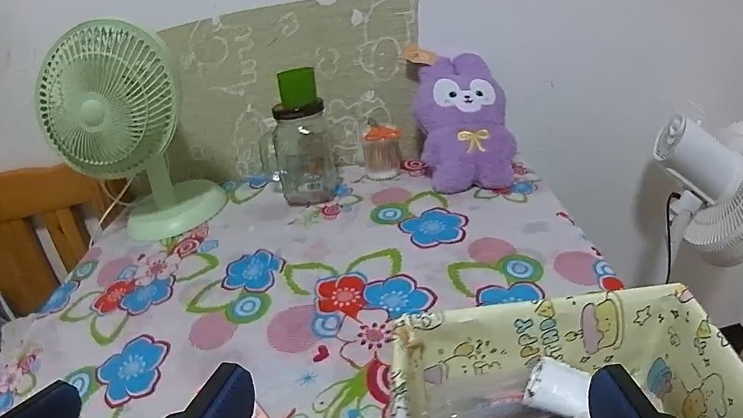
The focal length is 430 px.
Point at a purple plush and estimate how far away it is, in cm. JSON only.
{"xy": [460, 101], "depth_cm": 58.6}
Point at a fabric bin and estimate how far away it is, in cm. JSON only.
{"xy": [659, 332], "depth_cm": 26.6}
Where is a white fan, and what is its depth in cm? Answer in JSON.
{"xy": [741, 174], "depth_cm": 58.4}
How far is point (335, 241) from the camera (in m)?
0.512
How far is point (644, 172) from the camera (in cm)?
79.4
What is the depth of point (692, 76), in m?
0.689
